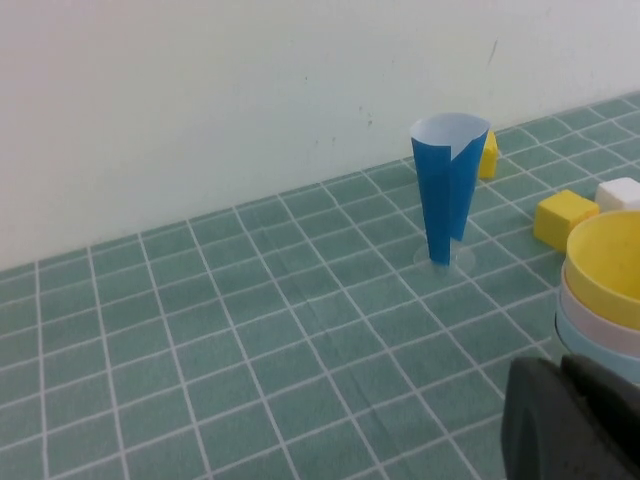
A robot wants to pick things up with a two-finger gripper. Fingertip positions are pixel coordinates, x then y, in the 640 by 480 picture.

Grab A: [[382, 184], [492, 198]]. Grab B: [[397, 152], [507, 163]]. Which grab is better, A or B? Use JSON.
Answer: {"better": "B", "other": "slips"}

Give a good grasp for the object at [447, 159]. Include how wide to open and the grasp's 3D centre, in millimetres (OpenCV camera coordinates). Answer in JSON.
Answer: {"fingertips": [[396, 163], [501, 163]], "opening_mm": 80, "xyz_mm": [98, -65, 474]}

